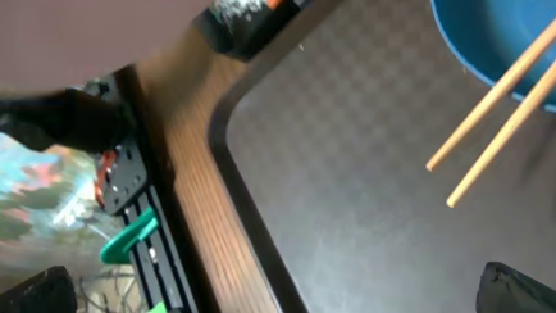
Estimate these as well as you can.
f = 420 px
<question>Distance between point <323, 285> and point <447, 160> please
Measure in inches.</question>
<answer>4.8 in</answer>
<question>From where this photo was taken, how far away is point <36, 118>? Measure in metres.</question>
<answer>0.384 m</answer>
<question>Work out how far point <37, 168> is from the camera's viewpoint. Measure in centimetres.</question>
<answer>123.8 cm</answer>
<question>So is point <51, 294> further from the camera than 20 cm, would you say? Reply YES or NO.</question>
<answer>NO</answer>
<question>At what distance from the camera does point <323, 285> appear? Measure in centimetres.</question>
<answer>30.3 cm</answer>
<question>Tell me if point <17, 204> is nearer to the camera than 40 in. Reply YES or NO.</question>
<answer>NO</answer>
